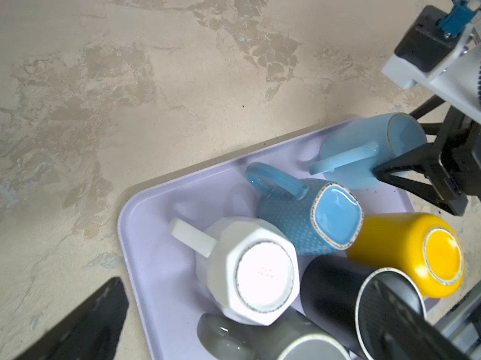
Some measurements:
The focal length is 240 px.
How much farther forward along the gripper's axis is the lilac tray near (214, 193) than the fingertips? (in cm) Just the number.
17.4
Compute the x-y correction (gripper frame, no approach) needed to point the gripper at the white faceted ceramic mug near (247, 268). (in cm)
left: 0.1 and down: 5.3
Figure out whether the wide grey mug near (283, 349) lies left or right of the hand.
right
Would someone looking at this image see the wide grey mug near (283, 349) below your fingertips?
Yep
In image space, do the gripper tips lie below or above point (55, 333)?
Above
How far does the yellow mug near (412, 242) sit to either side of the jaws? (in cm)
right: 16.3
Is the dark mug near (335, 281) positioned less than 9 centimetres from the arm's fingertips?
Nope
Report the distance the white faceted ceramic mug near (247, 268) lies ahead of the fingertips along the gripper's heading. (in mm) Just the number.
55
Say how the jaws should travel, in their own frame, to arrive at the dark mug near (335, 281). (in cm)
right: 8.8, down: 12.8 and forward: 10.1
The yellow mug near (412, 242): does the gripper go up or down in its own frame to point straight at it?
down
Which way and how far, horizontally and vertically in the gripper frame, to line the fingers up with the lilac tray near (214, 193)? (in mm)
left: 41 and down: 77
